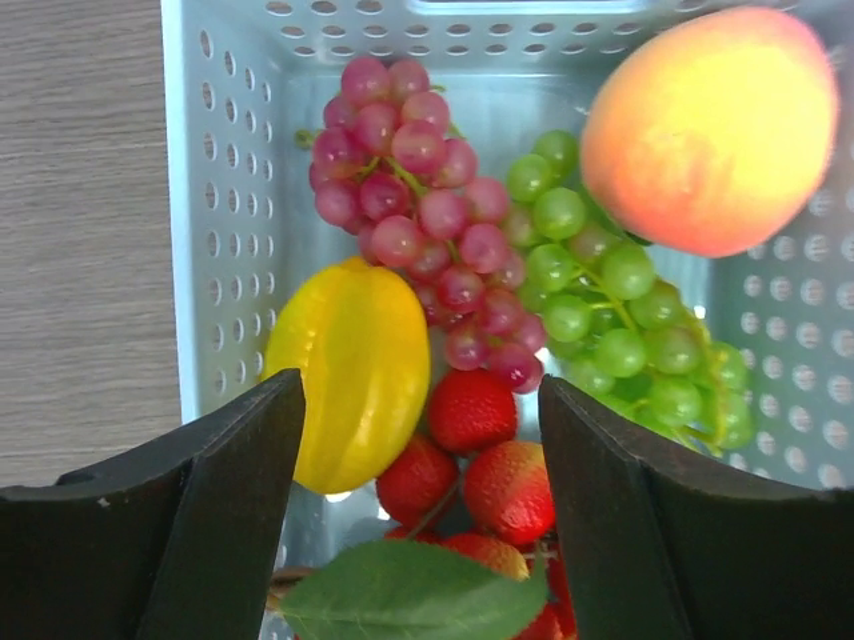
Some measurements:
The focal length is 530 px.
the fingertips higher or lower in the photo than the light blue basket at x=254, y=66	Lower
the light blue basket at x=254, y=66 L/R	Left
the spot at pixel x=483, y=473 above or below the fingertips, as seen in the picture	Below
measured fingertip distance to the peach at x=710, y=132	11.0cm
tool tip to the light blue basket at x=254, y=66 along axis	11.1cm
